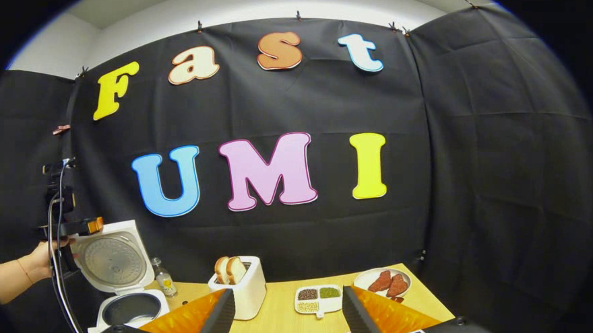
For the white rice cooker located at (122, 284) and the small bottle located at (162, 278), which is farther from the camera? The small bottle.
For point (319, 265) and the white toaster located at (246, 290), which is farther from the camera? Point (319, 265).
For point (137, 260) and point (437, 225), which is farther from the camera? Point (437, 225).
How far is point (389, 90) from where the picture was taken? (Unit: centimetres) 91.8 centimeters.
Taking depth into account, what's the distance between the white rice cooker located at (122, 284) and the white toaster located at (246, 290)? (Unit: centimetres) 39.4 centimeters.
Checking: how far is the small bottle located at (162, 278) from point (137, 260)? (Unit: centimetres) 24.3 centimeters.
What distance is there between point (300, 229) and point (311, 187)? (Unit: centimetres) 19.9 centimeters.
